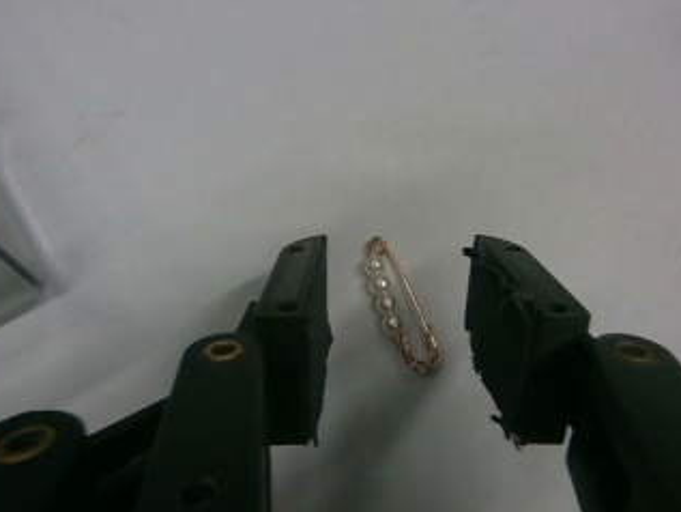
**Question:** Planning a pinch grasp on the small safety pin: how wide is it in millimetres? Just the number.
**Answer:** 11

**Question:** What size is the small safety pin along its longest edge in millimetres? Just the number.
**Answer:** 37

